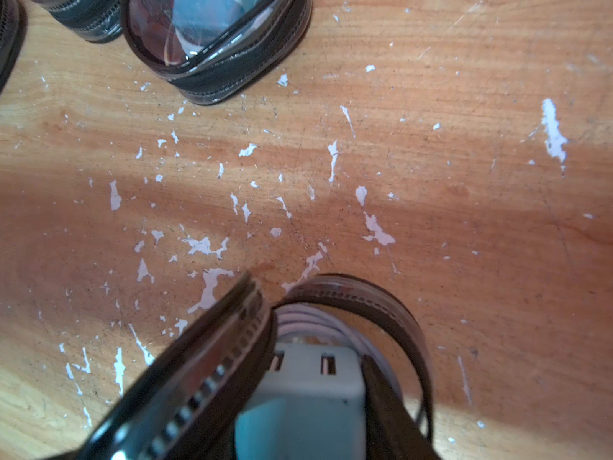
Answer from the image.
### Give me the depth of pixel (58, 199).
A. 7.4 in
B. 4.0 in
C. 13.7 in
A

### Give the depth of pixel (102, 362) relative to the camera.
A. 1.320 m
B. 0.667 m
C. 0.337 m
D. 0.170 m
D

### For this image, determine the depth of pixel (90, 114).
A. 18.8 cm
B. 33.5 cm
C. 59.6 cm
A

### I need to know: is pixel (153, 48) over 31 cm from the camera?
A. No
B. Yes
A

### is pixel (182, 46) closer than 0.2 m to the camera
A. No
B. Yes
B

